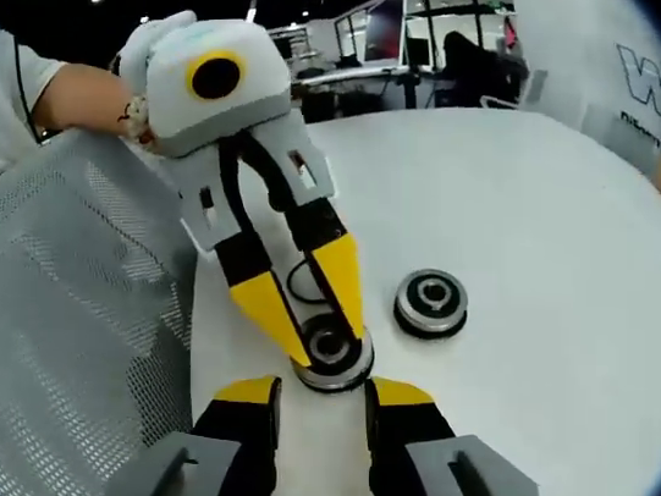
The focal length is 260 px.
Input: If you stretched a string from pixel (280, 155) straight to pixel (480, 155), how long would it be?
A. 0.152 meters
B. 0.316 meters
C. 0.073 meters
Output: B.
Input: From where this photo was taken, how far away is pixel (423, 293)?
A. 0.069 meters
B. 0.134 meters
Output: B.
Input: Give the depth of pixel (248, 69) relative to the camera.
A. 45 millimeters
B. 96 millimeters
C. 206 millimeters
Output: B.
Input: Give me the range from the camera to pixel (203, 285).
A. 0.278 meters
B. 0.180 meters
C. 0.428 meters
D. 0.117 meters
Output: B.
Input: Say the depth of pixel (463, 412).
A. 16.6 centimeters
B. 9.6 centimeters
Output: B.
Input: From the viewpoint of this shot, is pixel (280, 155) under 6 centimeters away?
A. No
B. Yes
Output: A.
